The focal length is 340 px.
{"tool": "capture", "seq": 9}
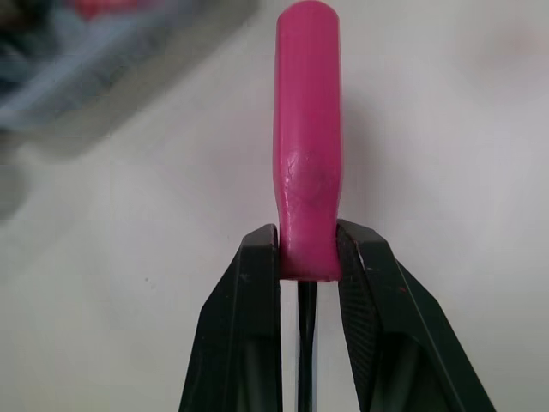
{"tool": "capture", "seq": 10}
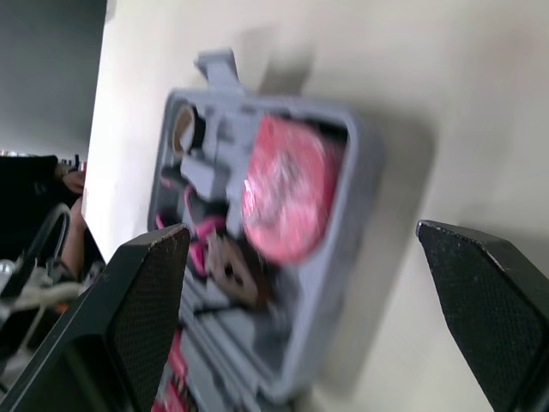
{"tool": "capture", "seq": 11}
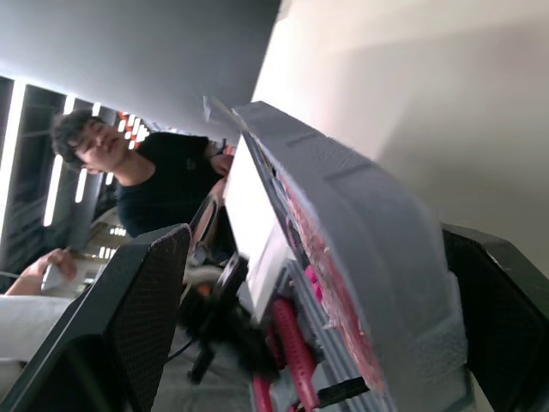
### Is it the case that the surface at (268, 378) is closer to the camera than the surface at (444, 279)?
no

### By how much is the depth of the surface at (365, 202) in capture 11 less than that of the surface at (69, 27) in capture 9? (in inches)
2.2 in

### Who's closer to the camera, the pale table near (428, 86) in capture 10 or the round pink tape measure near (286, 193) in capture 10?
the pale table

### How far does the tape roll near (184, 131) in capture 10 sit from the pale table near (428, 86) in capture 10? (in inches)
about 7.6 in

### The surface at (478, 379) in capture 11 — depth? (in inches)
about 2.6 in

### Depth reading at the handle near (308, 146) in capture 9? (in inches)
about 3.5 in

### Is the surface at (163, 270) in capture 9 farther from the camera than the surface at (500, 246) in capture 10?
yes

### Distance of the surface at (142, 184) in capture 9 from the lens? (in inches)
about 4.9 in

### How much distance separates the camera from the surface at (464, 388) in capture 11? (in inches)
about 2.8 in

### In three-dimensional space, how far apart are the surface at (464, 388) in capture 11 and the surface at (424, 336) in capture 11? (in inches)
about 0.8 in

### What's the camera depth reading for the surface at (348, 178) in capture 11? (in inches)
about 2.7 in

